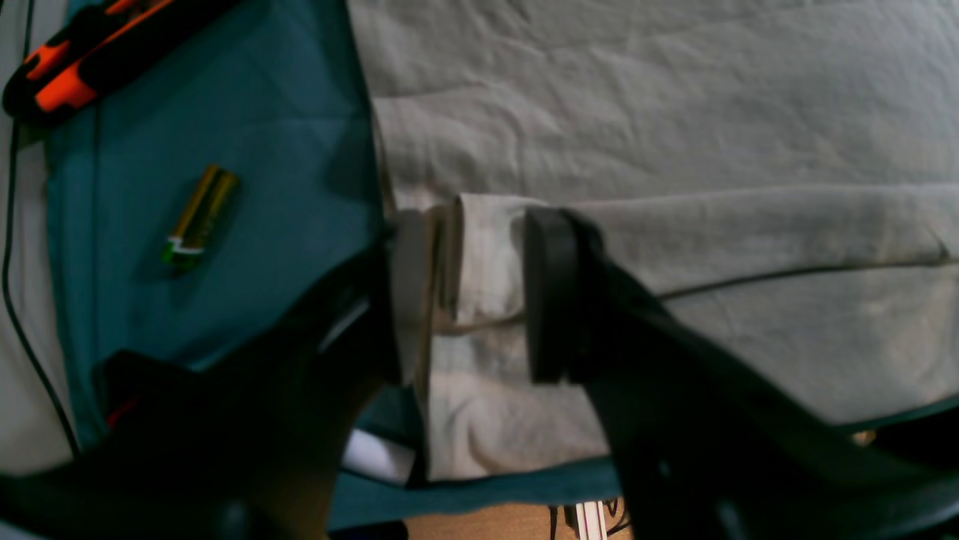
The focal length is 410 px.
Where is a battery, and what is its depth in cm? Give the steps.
Position in the image: (211, 197)
Edge pixels: (175, 267), (223, 169)
Apparent size = √((223 − 175)² + (267 − 169)²) = 109 px
Physical size ≈ 5.1 cm
Distance = focal length × physical size ÷ apparent size = 410 × 5.1 ÷ 109 = 19.2 cm
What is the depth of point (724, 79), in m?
0.213
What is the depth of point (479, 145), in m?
0.205
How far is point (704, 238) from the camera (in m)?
0.202
